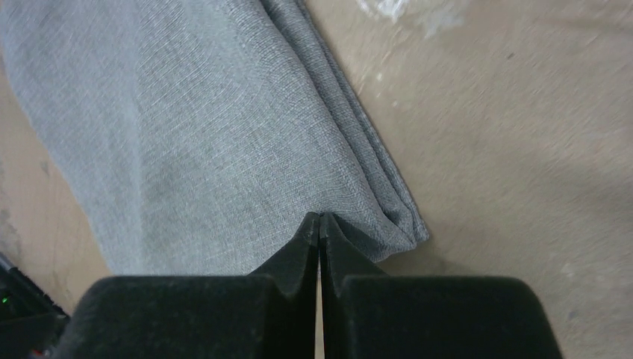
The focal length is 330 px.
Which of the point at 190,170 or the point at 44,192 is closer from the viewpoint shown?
the point at 190,170

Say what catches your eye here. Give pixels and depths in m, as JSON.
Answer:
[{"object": "napkin", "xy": [209, 134], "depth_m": 0.174}]

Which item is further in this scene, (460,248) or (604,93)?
(460,248)

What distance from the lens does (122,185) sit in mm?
227

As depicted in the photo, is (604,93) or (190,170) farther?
(190,170)

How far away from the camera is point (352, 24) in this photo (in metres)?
0.125

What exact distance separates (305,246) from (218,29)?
115mm

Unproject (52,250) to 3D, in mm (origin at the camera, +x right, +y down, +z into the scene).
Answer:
(-282, 68, 334)

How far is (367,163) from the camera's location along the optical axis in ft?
0.446

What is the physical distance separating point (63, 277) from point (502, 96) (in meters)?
0.426

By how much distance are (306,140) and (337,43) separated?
0.041 m

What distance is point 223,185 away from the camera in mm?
178

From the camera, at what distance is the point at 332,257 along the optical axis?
0.297ft

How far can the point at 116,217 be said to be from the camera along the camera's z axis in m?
0.242

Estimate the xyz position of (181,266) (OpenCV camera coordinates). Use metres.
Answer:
(-0.095, 0.054, 0.215)

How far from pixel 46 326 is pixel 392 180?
0.444 m

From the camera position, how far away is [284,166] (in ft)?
0.501

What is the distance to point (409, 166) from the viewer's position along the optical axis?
0.129 meters
